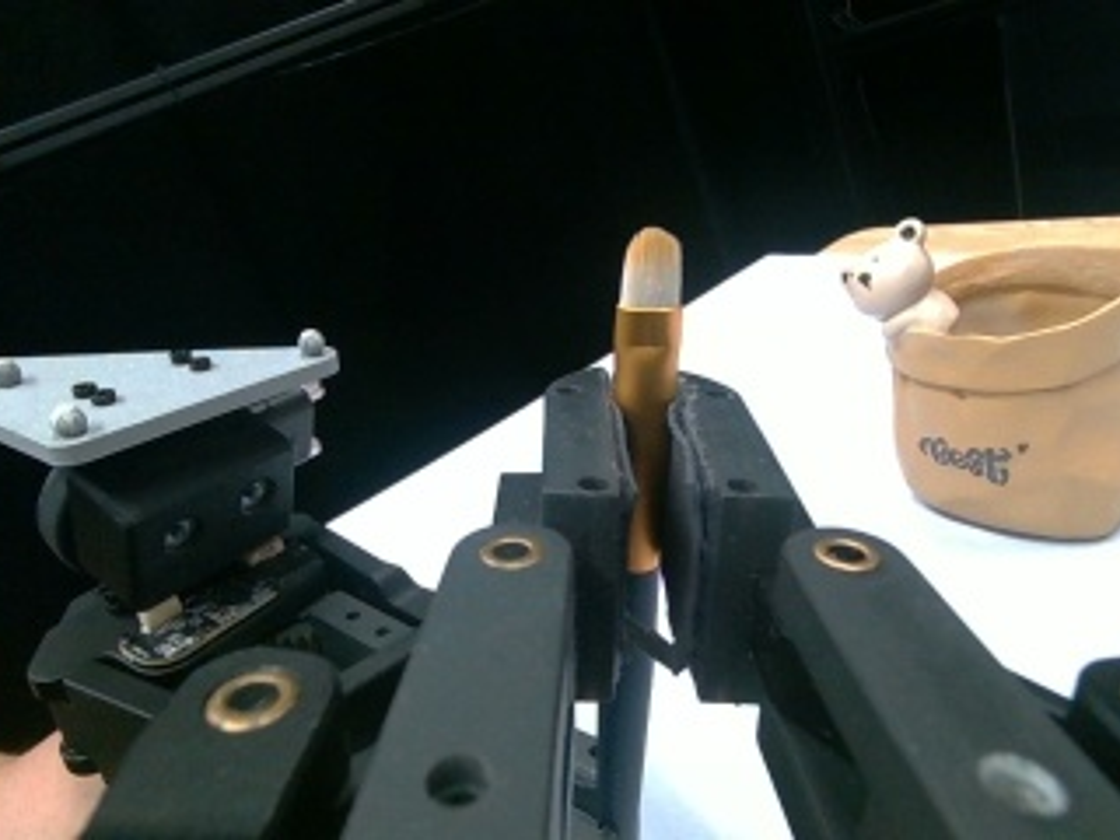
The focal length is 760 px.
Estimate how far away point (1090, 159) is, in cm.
127.2
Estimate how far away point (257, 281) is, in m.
0.997
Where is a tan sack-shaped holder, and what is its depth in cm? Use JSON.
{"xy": [1027, 393], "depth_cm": 22.3}
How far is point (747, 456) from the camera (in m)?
0.088
